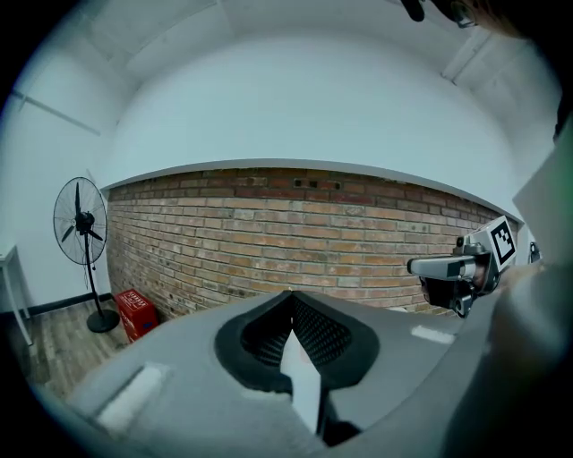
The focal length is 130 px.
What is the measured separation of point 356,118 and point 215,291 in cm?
113.6

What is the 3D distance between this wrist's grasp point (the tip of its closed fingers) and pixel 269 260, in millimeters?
547

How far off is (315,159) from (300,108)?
0.29 metres

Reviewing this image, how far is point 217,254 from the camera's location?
2.183ft

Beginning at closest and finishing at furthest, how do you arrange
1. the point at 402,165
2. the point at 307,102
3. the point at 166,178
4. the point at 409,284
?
the point at 402,165 → the point at 307,102 → the point at 409,284 → the point at 166,178

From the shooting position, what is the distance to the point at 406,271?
0.56 metres

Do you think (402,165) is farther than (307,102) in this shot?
No

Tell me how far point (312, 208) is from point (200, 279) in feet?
2.39

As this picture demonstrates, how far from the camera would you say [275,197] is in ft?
2.12

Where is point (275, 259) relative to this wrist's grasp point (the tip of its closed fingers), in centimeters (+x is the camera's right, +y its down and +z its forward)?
(-6.9, 10.4, 52.4)

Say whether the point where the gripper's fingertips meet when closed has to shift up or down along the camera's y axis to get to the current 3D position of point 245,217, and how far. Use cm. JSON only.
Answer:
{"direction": "up", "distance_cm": 10.0}

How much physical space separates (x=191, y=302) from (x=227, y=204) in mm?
666

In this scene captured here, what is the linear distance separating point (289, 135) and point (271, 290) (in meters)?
0.72

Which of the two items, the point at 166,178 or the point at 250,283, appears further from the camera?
the point at 166,178

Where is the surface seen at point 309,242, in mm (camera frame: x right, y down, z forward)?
(99, 74, 622)

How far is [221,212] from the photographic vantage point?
0.67 meters

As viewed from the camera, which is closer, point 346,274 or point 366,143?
point 366,143

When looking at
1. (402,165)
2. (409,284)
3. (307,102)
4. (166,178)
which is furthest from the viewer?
(166,178)

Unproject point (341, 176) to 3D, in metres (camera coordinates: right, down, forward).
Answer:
(0.263, -0.248, 0.616)

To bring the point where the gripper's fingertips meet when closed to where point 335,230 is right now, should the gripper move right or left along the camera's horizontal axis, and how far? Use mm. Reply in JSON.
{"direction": "right", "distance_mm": 213}

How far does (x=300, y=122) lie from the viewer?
503 millimetres

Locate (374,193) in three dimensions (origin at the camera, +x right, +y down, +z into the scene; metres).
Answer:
(0.432, -0.167, 0.598)

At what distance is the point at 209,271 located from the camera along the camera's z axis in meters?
0.67

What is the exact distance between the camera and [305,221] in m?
0.63

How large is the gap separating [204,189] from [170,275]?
2.034ft

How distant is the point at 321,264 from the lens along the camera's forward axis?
0.61 meters

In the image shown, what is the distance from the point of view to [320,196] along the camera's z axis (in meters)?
0.62
